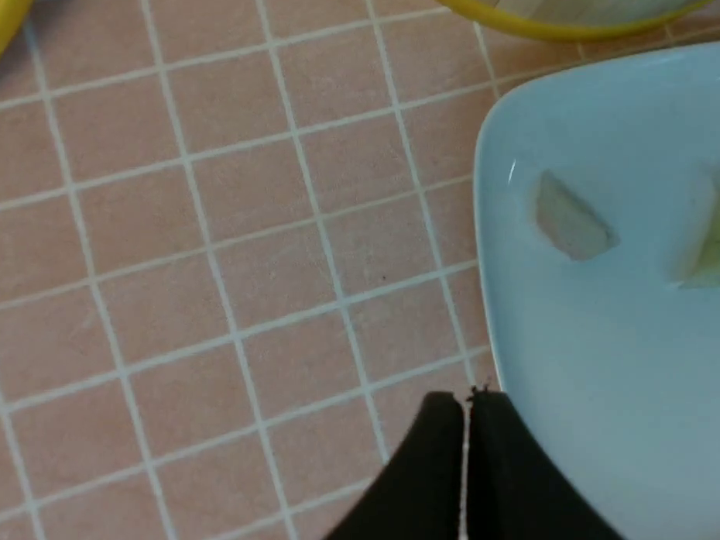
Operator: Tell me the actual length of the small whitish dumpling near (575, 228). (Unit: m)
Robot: It's about 0.043 meters long.
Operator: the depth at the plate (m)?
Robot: Depth: 0.337 meters.
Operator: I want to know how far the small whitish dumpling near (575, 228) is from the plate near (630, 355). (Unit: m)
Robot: Somewhere around 0.067 meters.
